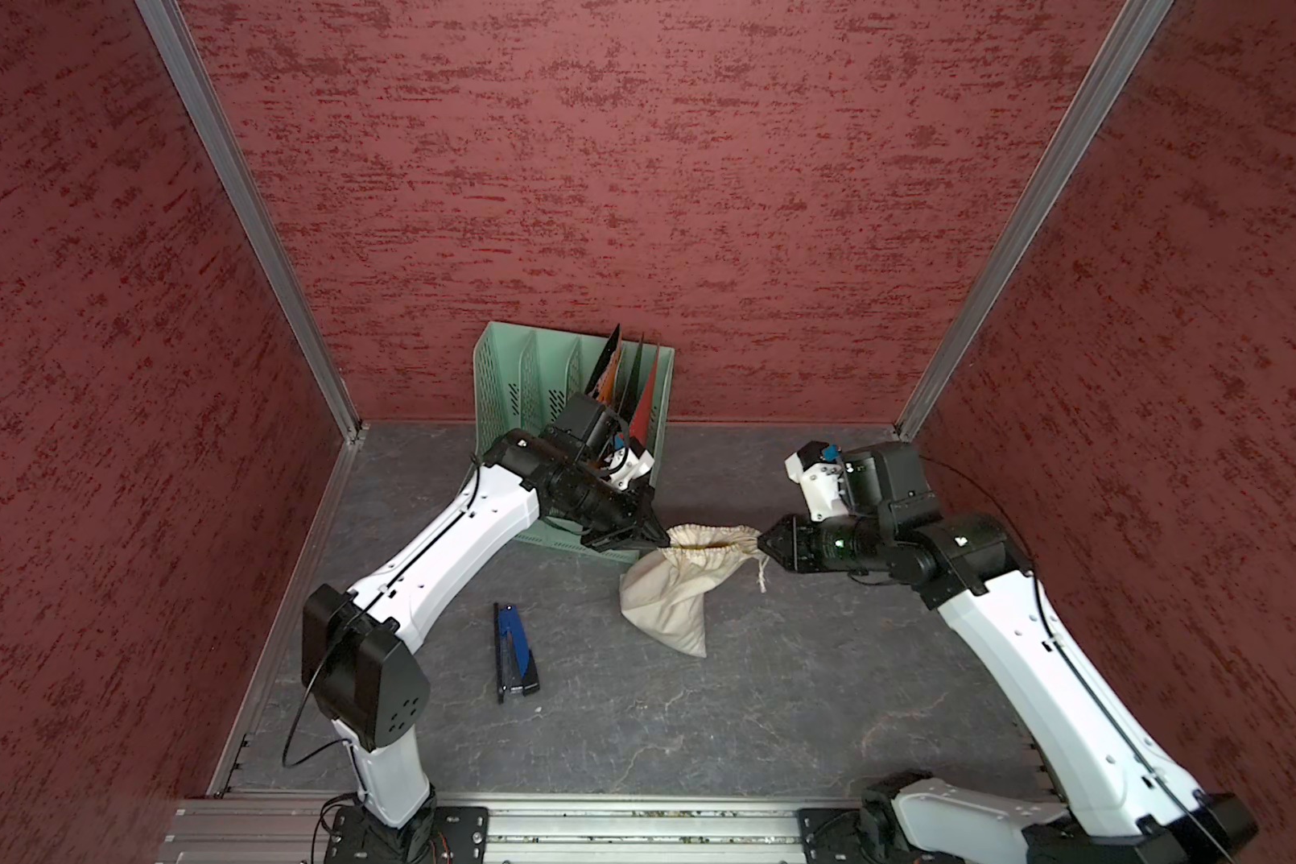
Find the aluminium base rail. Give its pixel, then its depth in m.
(689, 840), 0.768 m
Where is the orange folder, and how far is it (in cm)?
(606, 386), 85.0 cm
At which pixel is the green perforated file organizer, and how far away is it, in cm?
(509, 384), 110.7 cm
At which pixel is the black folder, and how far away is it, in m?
(590, 390), 0.849 m
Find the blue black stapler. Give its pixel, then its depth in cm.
(515, 666), 88.3 cm
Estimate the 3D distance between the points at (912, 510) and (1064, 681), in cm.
17.1
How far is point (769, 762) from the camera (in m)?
0.822
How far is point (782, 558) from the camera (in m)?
0.669
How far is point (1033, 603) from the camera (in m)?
0.455
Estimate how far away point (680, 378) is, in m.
1.178
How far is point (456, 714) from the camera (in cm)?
85.9
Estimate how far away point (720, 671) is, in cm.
90.4
